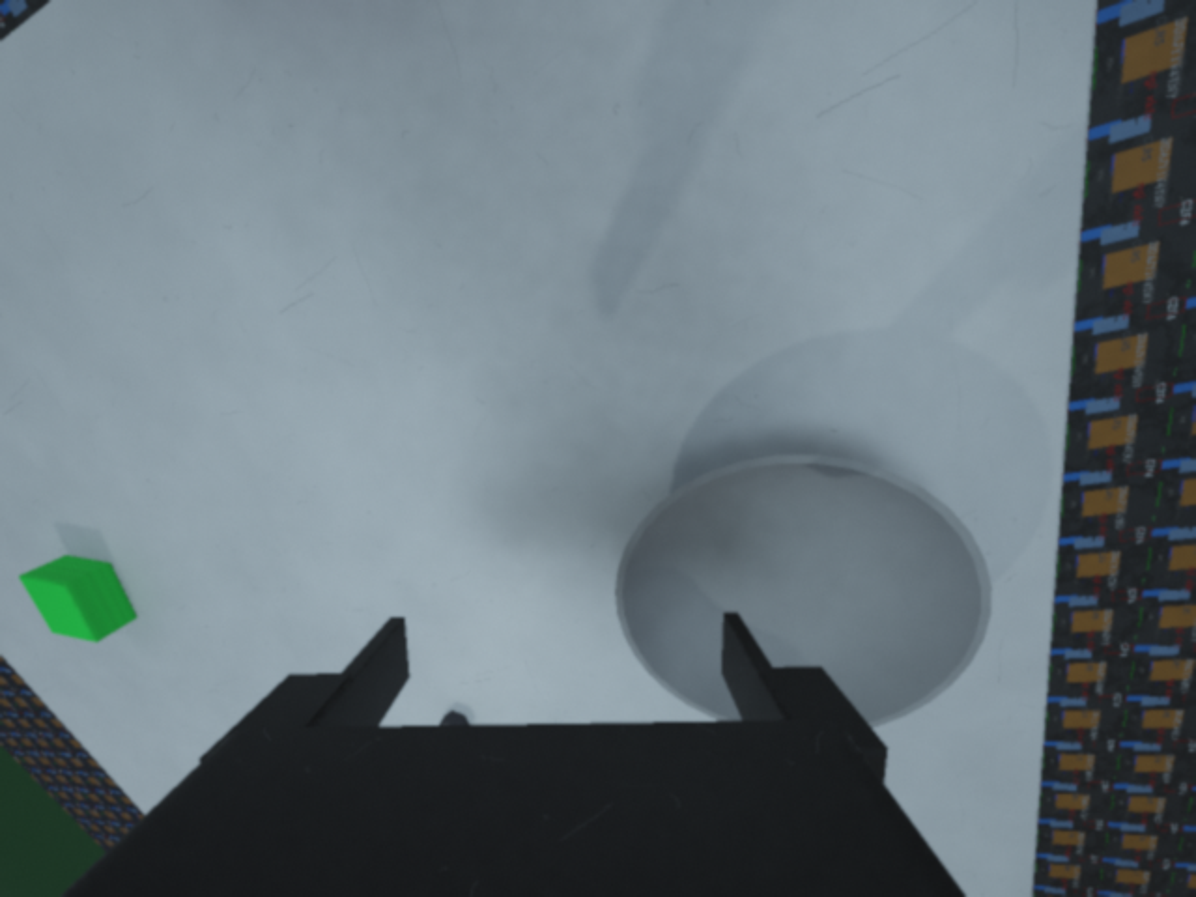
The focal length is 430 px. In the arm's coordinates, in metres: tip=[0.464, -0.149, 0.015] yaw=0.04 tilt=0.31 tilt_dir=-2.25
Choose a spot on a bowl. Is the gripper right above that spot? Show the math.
Bowl: at (806, 582)
Where the gripper would land: (604, 530)
Error right in the picture ≈ 0.088 m
Error up in the picture ≈ -0.012 m
Picture right, in the arm's axes = (cos(yaw), sin(yaw)) = (cos(0.04), sin(0.04)) = (0.999, 0.040)
Picture up, in the arm's axes = (-sin(yaw), cos(yaw)) = (-0.040, 0.999)
Move = error right × picture right + error up × picture up = 0.088 × (0.999, 0.040) + (-0.012) × (-0.040, 0.999) = (0.088, -0.008) m
New position = tip + move = (0.464, -0.149) + (0.088, -0.008) = (0.552, -0.157) m
Length of the move = √(0.088² + (-0.008)²) = 0.088 m
Lined up (within 0.02 m)? 0.088 ≥ 0.02, so no
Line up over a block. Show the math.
Block: at (79, 597)
Where the gripper would land: (604, 530)
Error right in the picture ≈ -0.331 m
Error up in the picture ≈ -0.076 m
Picture right, in the arm's axes = (cos(yaw), sin(yaw)) = (cos(0.04), sin(0.04)) = (0.999, 0.040)
Picture up, in the arm's axes = (-sin(yaw), cos(yaw)) = (-0.040, 0.999)
Move = error right × picture right + error up × picture up = -0.331 × (0.999, 0.040) + (-0.076) × (-0.040, 0.999) = (-0.328, -0.089) m
New position = tip + move = (0.464, -0.149) + (-0.328, -0.089) = (0.136, -0.238) m
Length of the move = √((-0.328)² + (-0.089)²) = 0.340 m
Lined up before the move (within 0.02 m)? 0.340 ≥ 0.02, so no
